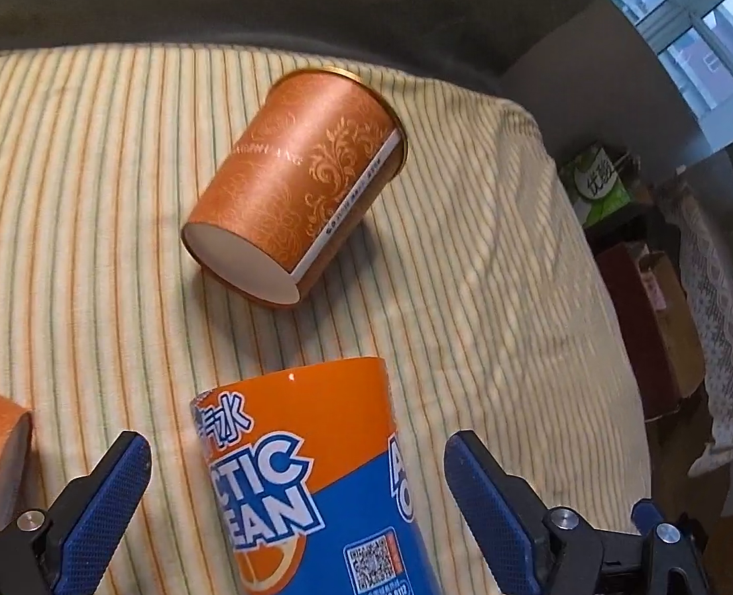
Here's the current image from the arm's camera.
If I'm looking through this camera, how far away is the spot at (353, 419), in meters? The camera is 0.101 m from the spot at (353, 419).
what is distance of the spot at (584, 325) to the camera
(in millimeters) Roughly 288 mm from the viewpoint.
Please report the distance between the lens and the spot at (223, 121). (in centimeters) That's 19.4 cm.
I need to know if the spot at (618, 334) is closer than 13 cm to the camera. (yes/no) no
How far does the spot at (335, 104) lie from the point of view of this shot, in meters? That's 0.143 m.
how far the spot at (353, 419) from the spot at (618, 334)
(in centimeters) It's about 31.6 cm.
